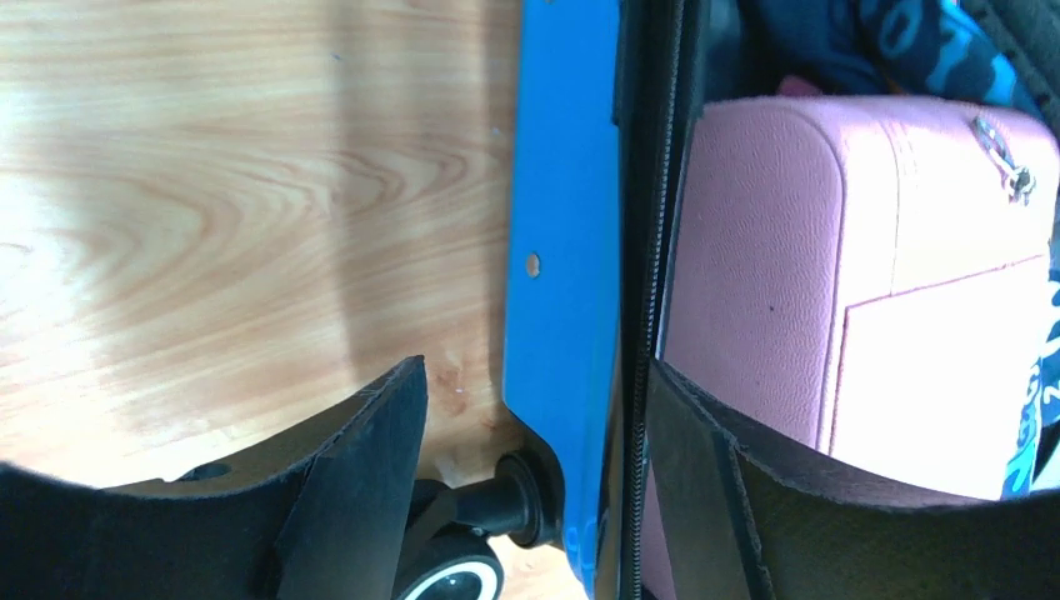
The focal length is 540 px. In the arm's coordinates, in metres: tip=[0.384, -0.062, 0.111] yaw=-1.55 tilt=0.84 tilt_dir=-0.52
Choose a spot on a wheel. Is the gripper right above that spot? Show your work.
Wheel: at (454, 571)
Where the gripper would land: (419, 304)
Error right in the image ≈ -0.005 m (measured in the arm's xy plane; from this camera angle, the point appears right of the landing spot)
Error up in the image ≈ -0.098 m
Image right, in the arm's axes = (cos(yaw), sin(yaw)) = (cos(-1.55), sin(-1.55)) = (0.021, -1.000)
Image up, in the arm's axes = (-sin(yaw), cos(yaw)) = (1.000, 0.021)
Move = error right * image right + error up * image up = -0.005 * (0.021, -1.000) + (-0.098) * (1.000, 0.021) = (-0.098, 0.003) m
Goal = tip + move = (0.384, -0.062) + (-0.098, 0.003) = (0.286, -0.059) m
Length of the move = sqrt((-0.098)^2 + 0.003^2) = 0.098 m
Lined up (within 0.02 m)? 0.098 >= 0.02, so no
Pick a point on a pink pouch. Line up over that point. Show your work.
Pink pouch: at (859, 290)
Where the gripper would land: (419, 304)
Error right in the image ≈ 0.073 m
Error up in the image ≈ 0.023 m
Image right, in the arm's axes = (cos(yaw), sin(yaw)) = (cos(-1.55), sin(-1.55)) = (0.021, -1.000)
Image up, in the arm's axes = (-sin(yaw), cos(yaw)) = (1.000, 0.021)
Move = error right * image right + error up * image up = 0.073 * (0.021, -1.000) + 0.023 * (1.000, 0.021) = (0.025, -0.073) m
Goal = tip + move = (0.384, -0.062) + (0.025, -0.073) = (0.409, -0.135) m
Length of the move = sqrt(0.025^2 + (-0.073)^2) = 0.077 m
Lined up to begin with (within 0.02 m)? 0.077 >= 0.02, so no
